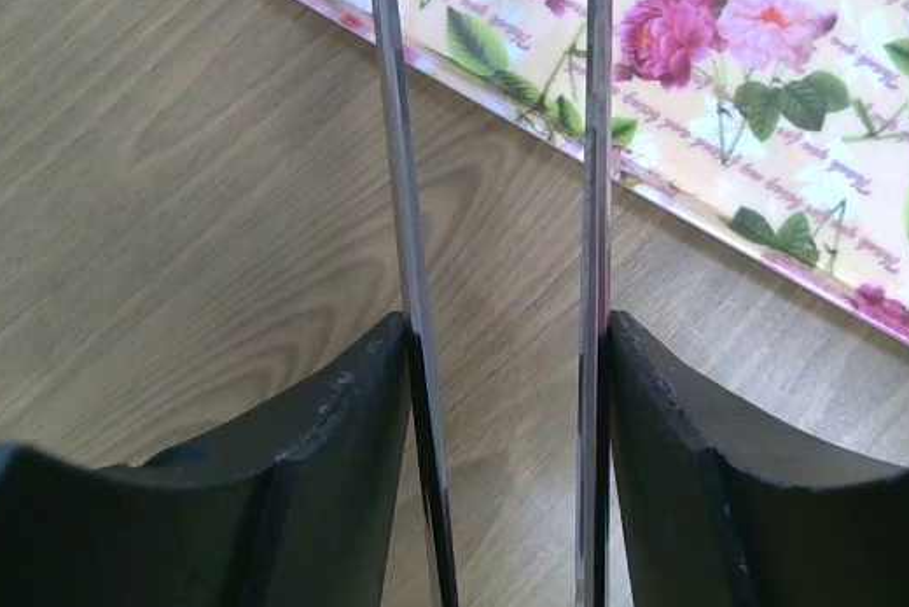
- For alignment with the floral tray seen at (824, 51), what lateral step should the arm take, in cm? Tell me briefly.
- Approximately 10.2 cm to the right.
